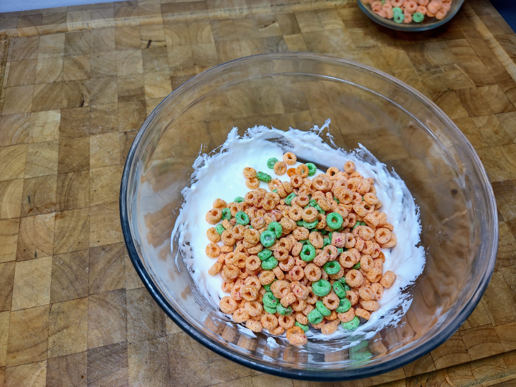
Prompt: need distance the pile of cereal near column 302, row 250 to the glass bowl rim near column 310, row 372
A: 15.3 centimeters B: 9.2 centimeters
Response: B: 9.2 centimeters

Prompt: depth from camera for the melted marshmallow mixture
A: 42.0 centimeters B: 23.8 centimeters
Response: A: 42.0 centimeters

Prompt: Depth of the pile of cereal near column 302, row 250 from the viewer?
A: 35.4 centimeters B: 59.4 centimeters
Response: A: 35.4 centimeters

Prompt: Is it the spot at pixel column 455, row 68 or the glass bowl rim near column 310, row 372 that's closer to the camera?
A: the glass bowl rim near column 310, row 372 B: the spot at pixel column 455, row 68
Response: A: the glass bowl rim near column 310, row 372

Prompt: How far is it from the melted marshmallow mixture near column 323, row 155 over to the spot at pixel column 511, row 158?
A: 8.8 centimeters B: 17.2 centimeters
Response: B: 17.2 centimeters

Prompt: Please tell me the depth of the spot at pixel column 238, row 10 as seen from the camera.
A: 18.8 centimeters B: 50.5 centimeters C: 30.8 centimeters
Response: B: 50.5 centimeters

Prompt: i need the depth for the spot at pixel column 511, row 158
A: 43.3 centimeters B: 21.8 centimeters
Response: A: 43.3 centimeters

